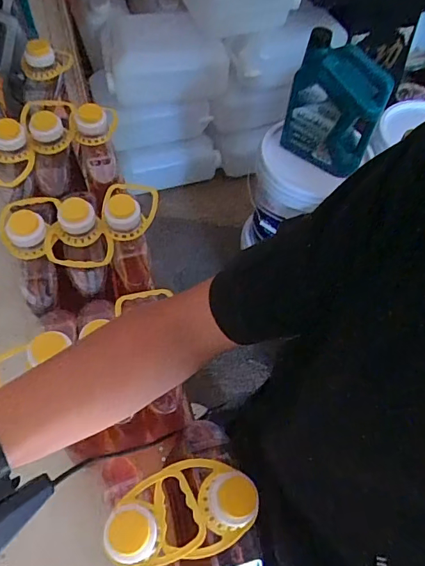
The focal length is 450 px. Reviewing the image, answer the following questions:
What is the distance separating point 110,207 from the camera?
0.601 meters

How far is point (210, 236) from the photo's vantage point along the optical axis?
2.117m

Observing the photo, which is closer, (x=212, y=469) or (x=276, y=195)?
(x=212, y=469)

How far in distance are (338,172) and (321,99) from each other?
19.7 cm

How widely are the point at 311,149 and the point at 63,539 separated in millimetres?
1034

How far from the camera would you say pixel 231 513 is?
417 millimetres

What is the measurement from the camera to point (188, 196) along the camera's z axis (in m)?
2.209

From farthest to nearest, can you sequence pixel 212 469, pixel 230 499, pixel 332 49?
pixel 332 49, pixel 212 469, pixel 230 499

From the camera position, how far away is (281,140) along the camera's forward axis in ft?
4.039

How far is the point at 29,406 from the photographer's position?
309 mm

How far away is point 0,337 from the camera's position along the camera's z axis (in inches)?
31.01

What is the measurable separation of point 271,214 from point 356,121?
0.340 m

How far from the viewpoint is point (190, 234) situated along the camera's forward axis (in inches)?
82.78

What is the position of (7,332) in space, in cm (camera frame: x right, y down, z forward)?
(-36.3, 8.8, 79.5)

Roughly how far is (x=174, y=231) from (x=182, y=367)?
175.5cm

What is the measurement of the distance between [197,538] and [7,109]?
92.2 cm

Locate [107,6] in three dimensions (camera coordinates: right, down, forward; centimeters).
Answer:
(-44.1, -115.9, 188.1)

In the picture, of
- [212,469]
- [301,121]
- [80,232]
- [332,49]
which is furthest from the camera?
[301,121]

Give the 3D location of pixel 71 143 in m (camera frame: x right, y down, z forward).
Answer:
(-0.222, -0.220, 0.707)

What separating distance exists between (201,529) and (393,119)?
1.338 m

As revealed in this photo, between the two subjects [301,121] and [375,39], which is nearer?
[301,121]

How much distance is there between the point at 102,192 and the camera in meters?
0.707

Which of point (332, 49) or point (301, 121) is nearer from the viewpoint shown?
point (332, 49)
